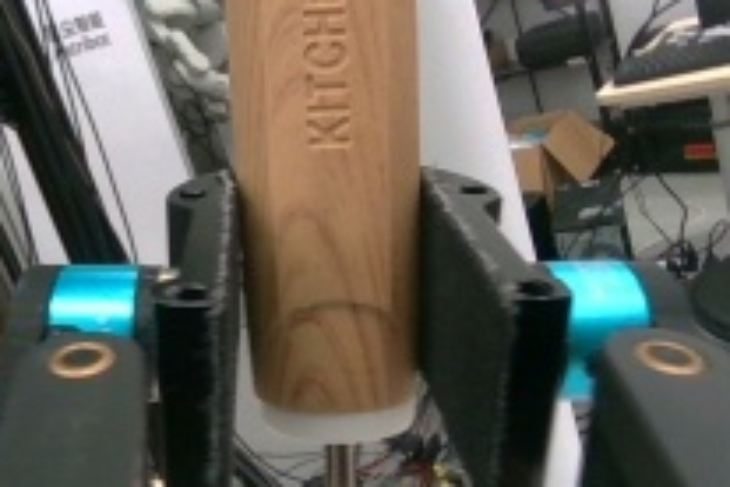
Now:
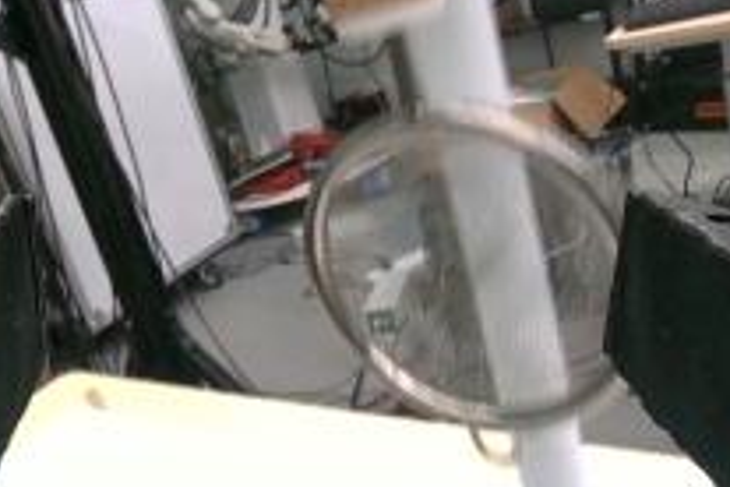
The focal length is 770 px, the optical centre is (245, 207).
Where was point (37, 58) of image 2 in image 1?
[26, 123]
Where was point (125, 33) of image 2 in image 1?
[114, 89]
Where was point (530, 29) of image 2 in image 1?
[517, 75]
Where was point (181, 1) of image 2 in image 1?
[170, 54]
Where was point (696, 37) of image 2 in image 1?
[684, 93]
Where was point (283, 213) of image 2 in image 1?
hidden
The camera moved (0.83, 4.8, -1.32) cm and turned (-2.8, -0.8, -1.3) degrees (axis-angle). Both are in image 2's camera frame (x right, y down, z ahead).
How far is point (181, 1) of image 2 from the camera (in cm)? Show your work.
Match in image 1: (170, 54)
Lens distortion: small
Without the rotation = (170, 54) rotated by (2.8, 0.8, 1.3) degrees = (184, 13)
Disparity in y = 13 − 1 = 12 px
Pixels from centre = 13 − 207 = -194 px
Depth = (focal length × move down − pixels from centre × move ahead) ÷ disparity = (770 × 4.8 − (-194) × (-1.32)) ÷ 12 = (3696 − 256.08) ÷ 12 = 3439.92 ÷ 12 = 286.7 cm
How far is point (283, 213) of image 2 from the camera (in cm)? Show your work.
Match in image 1: hidden, so can't triangulate
Depth by eye ≈ 300.2 cm
